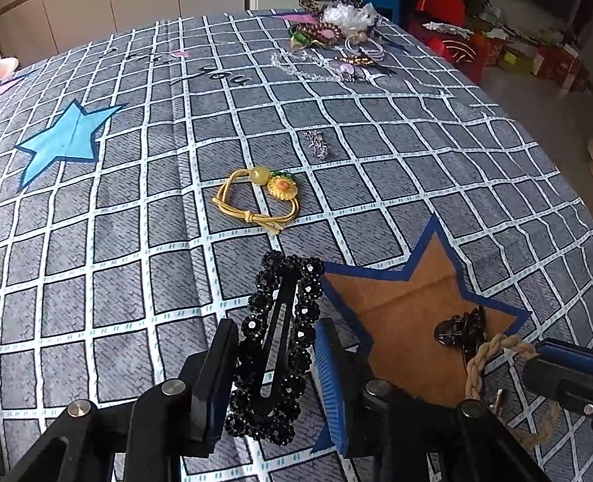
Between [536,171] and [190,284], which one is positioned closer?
[190,284]

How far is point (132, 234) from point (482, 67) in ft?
6.13

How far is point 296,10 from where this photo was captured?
440mm

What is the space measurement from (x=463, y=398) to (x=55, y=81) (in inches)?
21.25

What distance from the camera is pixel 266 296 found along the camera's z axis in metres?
0.13

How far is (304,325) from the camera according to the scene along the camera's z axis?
121 millimetres

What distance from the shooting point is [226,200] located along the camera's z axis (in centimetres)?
20.0

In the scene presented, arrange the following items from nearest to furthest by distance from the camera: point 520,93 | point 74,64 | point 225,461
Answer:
point 225,461 < point 74,64 < point 520,93

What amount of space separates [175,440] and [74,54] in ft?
1.82

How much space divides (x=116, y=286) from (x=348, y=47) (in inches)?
15.15

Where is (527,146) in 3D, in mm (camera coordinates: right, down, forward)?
(273, -111, 289)

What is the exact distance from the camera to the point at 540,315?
17.4 centimetres

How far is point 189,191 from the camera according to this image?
20.2 cm

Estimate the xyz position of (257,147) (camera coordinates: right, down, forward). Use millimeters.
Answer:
(-28, -70, 229)

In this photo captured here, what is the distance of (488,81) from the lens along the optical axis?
1625 millimetres

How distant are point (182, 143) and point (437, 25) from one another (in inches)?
62.39

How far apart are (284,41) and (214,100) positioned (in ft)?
0.56

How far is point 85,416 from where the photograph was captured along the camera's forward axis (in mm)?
57

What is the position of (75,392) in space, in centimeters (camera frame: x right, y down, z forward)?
(-11.6, 8.1, 12.4)

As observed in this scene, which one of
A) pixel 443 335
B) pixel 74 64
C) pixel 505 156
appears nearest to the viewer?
pixel 443 335

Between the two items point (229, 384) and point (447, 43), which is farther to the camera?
point (447, 43)

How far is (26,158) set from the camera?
213mm

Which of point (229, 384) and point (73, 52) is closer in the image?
point (229, 384)
